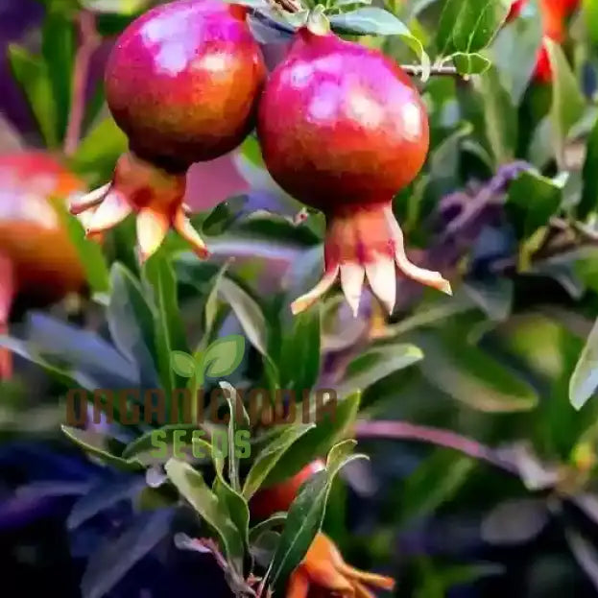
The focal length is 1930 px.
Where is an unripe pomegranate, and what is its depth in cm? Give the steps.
Position in the image: (347, 158)
Endpoints: (321, 35), (388, 310)
Size in the image = sqrt((388 - 321)**2 + (310 - 35)**2) = 283 px
Real size ~ 7.1 cm
Depth = focal length * real size / size in the image = 1930 * 7.1 / 283 = 48.4 cm
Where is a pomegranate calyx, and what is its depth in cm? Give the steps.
Position in the image: (367, 259)
Endpoints: (324, 257), (449, 284)
Size in the image = sqrt((449 - 324)**2 + (284 - 257)**2) = 128 px
Real size ~ 3.2 cm
Depth = focal length * real size / size in the image = 1930 * 3.2 / 128 = 48.2 cm
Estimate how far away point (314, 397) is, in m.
0.573
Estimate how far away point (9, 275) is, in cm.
62.1
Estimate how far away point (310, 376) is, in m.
0.568
